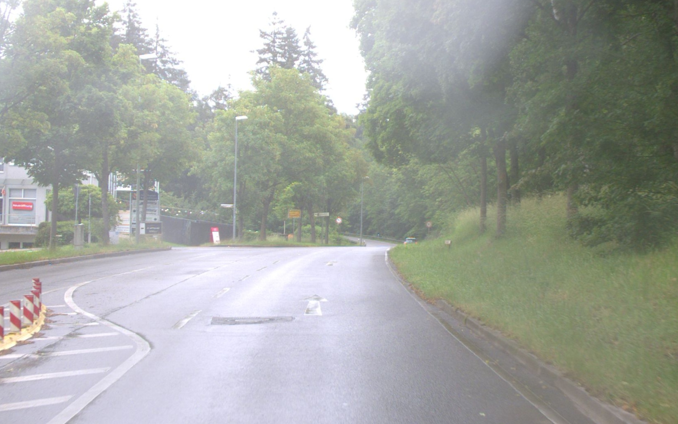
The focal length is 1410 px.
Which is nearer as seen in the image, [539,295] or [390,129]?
[539,295]

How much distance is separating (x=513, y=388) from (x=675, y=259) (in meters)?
8.96

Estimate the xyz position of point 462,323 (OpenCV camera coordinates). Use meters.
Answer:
(1.67, 1.50, 19.12)

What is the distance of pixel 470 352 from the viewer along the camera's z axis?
15.1 meters

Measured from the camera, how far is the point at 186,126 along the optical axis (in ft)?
218

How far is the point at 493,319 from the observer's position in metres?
17.1

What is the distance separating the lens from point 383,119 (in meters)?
60.1

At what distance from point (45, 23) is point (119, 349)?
84.5 feet

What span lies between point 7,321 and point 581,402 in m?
6.31

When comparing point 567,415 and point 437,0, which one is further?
point 437,0

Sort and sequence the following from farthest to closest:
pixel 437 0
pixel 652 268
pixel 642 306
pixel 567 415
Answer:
1. pixel 437 0
2. pixel 652 268
3. pixel 642 306
4. pixel 567 415

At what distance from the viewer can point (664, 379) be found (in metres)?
10.2

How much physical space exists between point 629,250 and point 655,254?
591mm

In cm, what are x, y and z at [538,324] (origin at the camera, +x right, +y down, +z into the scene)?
(210, 118, 1485)

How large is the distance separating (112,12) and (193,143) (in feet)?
65.8

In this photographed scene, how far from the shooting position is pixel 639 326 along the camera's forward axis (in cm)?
1412

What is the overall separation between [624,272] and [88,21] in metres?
25.4

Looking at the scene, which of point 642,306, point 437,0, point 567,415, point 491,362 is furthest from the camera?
point 437,0

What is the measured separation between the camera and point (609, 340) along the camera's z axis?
13.9 m

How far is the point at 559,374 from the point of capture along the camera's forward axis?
11.8 m

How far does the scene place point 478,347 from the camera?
1554 centimetres

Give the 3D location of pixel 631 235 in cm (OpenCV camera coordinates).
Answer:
(435, 34, 2097)

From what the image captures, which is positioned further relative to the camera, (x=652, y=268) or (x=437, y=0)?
(x=437, y=0)
